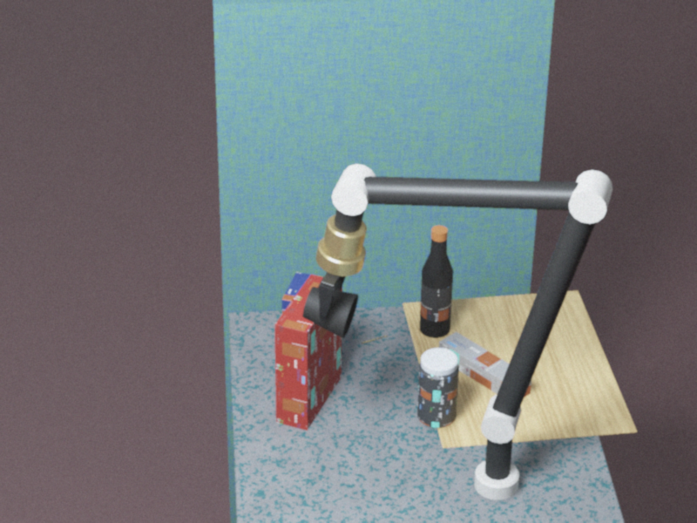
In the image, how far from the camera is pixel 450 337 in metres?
3.44

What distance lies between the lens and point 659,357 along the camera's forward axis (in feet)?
16.06

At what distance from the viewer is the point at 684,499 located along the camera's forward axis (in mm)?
4425

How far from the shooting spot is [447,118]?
3.75 meters

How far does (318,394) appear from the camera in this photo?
329.0 centimetres

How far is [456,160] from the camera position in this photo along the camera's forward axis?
3806mm

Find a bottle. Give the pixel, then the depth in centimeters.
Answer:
(436,288), 344.1 centimeters

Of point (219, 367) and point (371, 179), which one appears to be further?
point (219, 367)

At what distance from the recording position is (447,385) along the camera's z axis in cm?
322.5

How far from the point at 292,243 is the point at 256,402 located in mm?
628

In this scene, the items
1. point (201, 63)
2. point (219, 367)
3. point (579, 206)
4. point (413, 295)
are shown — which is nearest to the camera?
point (579, 206)

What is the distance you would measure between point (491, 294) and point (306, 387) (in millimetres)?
894

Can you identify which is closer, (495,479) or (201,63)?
(495,479)

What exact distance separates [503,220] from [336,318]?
38.64 inches

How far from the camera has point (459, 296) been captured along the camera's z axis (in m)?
4.01

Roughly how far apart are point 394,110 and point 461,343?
0.56m

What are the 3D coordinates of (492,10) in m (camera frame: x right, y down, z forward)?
(0.287, -0.501, 3.613)

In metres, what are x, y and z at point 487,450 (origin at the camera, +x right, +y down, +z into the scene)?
(0.237, 0.322, 3.099)

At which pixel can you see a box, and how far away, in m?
(304, 363), 3.190 m
